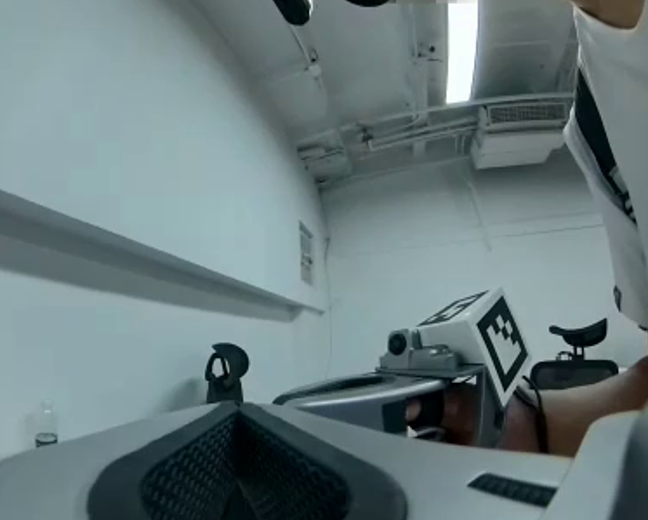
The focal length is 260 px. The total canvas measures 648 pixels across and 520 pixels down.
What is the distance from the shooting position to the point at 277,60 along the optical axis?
1646 mm

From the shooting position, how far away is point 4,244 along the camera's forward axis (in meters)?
0.353

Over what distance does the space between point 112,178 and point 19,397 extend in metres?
0.710

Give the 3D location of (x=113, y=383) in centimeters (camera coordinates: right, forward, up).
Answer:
(-68.3, 63.6, -43.0)

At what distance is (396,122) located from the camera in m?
2.410

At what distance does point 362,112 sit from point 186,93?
1757 mm

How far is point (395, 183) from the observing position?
111.36 inches

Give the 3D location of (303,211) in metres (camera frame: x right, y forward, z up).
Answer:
(-0.170, 2.289, 0.423)

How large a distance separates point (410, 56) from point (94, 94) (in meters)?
2.075

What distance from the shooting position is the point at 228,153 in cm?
126.6

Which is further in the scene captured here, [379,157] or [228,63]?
[379,157]

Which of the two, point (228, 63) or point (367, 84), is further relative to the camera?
point (367, 84)

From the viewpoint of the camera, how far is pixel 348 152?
256.7 cm

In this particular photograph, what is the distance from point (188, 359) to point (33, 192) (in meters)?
0.905

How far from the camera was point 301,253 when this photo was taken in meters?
2.142

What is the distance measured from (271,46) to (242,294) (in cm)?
170.6

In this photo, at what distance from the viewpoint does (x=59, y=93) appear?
0.419 m

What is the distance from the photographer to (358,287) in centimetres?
264.3

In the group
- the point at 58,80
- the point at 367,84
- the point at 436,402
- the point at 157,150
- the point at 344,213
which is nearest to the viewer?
the point at 436,402

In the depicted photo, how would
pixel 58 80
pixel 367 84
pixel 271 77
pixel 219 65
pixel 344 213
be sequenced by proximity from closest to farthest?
pixel 58 80 → pixel 219 65 → pixel 271 77 → pixel 367 84 → pixel 344 213

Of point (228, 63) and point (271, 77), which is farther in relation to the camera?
point (271, 77)

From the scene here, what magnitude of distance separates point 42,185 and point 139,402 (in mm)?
821

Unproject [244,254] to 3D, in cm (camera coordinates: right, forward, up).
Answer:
(-39.9, 129.1, 2.9)
